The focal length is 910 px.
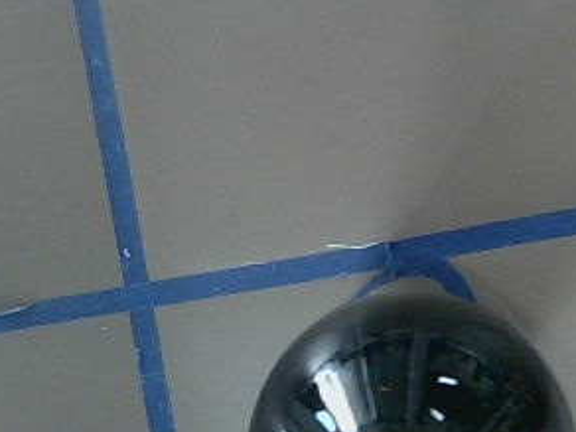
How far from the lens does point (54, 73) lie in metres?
0.36

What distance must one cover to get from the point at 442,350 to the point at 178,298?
18.8cm

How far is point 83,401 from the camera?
0.37 meters

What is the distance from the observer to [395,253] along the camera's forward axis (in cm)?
34.4

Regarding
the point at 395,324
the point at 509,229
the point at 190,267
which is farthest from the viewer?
the point at 190,267

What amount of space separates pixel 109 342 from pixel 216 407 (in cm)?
4.9

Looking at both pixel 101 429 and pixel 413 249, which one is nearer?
pixel 413 249

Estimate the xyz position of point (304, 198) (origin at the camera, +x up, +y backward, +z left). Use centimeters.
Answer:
(0.7, -35.0, -0.7)

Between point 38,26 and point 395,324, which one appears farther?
point 38,26

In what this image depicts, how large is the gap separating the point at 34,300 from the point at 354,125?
0.472 ft

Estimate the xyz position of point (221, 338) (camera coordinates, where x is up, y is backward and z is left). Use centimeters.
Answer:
(-4.8, -35.7, 2.5)

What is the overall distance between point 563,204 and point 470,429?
0.17 metres

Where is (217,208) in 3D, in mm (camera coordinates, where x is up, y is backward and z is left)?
(3, -356, 27)

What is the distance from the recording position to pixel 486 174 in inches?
13.28

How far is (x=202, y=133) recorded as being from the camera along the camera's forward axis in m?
0.36

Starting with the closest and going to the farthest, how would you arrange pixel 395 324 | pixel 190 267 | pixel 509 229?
pixel 395 324, pixel 509 229, pixel 190 267

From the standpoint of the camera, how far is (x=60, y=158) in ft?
1.20

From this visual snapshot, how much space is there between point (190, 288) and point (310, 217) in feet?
0.18

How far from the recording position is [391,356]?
0.613 feet

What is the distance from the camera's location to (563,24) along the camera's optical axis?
33.0 cm

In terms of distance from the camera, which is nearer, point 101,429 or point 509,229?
point 509,229

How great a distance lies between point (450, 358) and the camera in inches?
7.32

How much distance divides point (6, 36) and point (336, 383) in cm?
23.9
